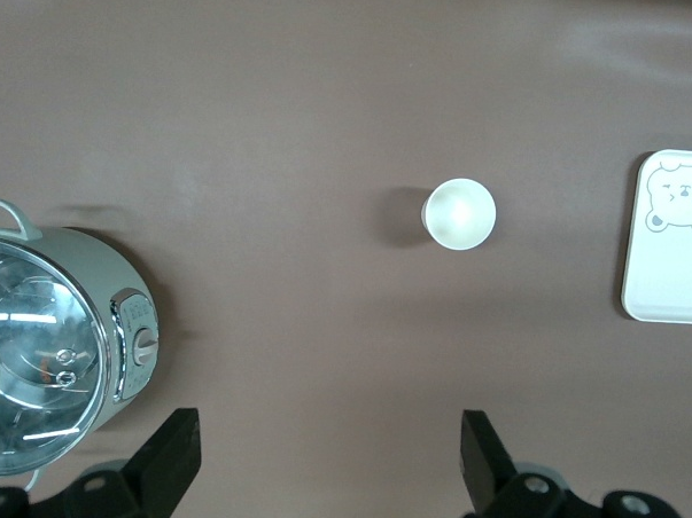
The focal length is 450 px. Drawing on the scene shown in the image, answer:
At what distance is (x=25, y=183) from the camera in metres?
0.553

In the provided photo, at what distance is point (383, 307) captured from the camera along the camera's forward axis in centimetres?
57.2

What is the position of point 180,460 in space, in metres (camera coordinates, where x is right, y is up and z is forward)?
(-0.051, -0.062, 0.136)

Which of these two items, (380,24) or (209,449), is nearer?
(380,24)

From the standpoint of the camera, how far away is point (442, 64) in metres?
0.543

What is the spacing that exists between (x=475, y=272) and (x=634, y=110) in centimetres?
28.4

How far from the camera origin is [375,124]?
54.9 centimetres

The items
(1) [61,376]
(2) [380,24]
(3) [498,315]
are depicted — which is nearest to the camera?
(1) [61,376]

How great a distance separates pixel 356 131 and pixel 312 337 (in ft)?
0.873

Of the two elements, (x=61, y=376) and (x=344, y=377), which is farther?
(x=344, y=377)

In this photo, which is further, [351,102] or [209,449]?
[209,449]

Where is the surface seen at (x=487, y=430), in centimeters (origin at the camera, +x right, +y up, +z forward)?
(4.3, -5.2, 13.2)

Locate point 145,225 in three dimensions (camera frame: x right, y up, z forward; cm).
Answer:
(-25.0, 4.2, 55.9)

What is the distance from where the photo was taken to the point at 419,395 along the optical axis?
0.583 m

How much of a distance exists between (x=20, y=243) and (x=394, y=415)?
0.467m

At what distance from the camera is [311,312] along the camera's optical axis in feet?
1.876

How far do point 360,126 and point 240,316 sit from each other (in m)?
0.283

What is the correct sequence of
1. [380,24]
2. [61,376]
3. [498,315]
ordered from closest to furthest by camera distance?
[61,376], [380,24], [498,315]

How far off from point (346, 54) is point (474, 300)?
0.347 metres

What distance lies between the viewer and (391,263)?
56.6cm

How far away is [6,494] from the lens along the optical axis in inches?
4.00

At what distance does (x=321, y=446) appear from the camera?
0.589 meters

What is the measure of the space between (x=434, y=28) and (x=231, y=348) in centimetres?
47.3
